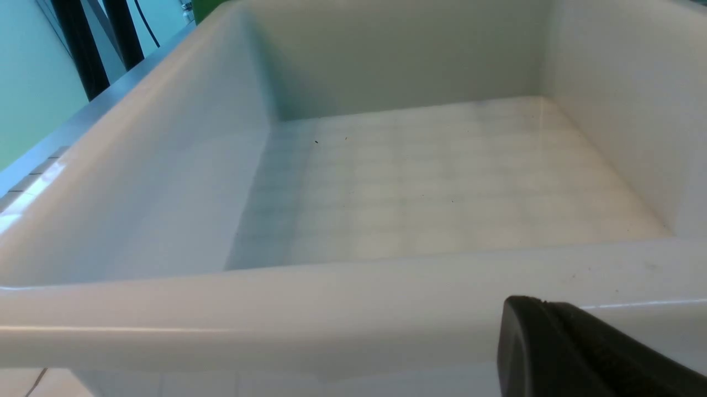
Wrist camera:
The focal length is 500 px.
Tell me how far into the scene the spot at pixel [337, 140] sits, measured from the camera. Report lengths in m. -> approximately 0.543 m
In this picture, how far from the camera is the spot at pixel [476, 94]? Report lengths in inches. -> approximately 23.2 in
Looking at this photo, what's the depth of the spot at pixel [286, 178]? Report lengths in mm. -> approximately 486 mm
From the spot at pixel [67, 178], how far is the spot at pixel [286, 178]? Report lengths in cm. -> approximately 26.4 cm
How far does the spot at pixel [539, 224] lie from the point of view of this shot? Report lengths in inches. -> approximately 15.2 in
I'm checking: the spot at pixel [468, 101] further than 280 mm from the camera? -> yes
